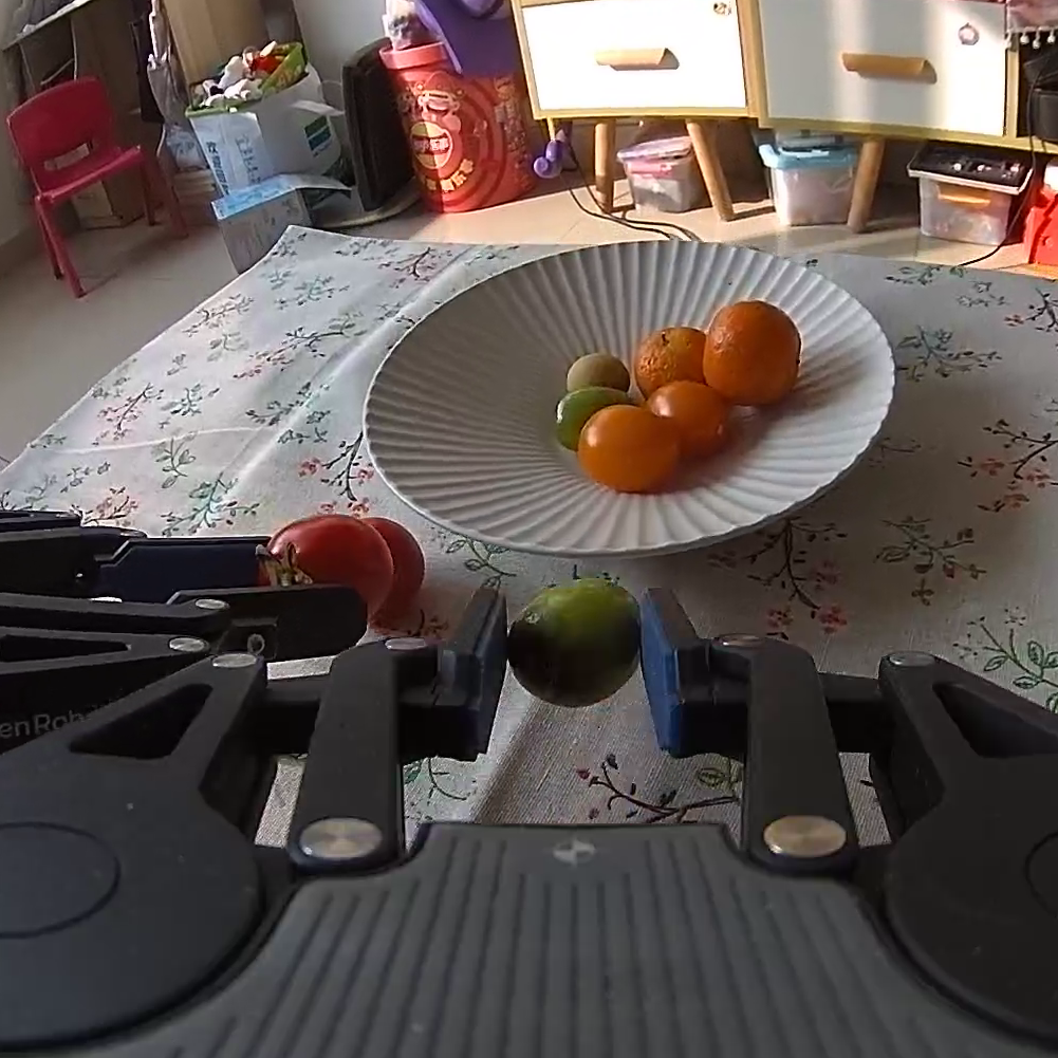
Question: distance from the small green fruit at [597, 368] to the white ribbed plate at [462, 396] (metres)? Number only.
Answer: 0.057

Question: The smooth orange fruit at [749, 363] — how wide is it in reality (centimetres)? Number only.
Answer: 3.5

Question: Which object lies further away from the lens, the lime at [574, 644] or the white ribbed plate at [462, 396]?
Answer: white ribbed plate

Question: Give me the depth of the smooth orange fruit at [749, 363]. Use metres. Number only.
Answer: 0.282

